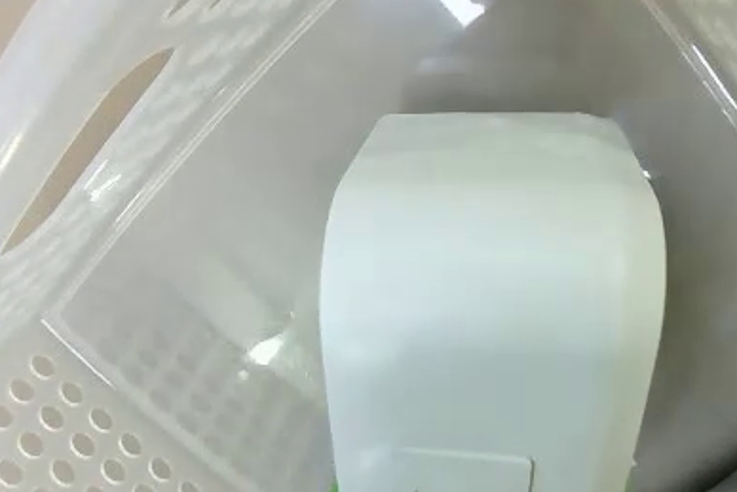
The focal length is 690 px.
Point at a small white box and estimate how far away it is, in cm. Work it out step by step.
Location: (494, 363)
Opposite edges: (329, 403), (644, 403)
Size in the image = 644 − 329 = 315 px
True size ≈ 4.3 cm
Depth = focal length × true size ÷ size in the image = 690 × 4.3 ÷ 315 = 9.4 cm
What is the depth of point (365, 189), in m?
0.09
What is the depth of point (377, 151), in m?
0.10
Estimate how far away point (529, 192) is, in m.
0.09
